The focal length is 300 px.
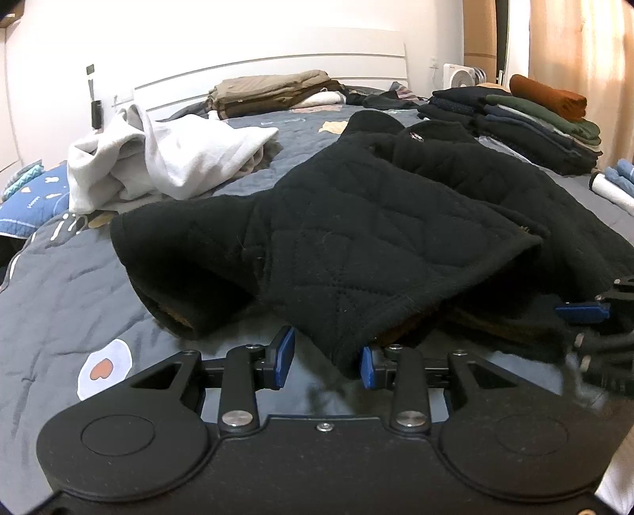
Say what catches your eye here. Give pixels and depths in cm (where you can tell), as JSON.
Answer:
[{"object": "grey bed", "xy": [60, 309]}, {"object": "crumpled white garment", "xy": [178, 159], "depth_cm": 40.9}, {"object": "blue pillow", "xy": [28, 206]}, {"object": "black quilted jacket", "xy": [357, 238]}]

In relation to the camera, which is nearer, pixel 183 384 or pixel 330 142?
pixel 183 384

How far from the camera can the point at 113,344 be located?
216 millimetres

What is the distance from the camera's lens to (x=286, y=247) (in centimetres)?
16.5

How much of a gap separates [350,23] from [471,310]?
187.6 cm

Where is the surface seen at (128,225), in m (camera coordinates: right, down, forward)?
(-0.126, -0.024, 0.160)

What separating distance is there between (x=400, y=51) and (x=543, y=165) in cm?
143.4

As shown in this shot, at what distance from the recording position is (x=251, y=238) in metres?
0.176

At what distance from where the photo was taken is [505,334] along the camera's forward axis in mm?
195

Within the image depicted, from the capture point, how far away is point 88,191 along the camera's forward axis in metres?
0.344

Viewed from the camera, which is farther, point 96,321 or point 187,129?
point 187,129

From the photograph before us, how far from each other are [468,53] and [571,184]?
1685 millimetres

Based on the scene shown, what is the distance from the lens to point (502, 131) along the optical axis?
0.664 metres

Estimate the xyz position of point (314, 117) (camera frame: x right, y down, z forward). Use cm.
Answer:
(-4.6, -55.8, 104.8)

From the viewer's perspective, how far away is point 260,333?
0.231m

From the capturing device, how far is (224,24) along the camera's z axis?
1.183m

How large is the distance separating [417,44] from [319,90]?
34.89 inches
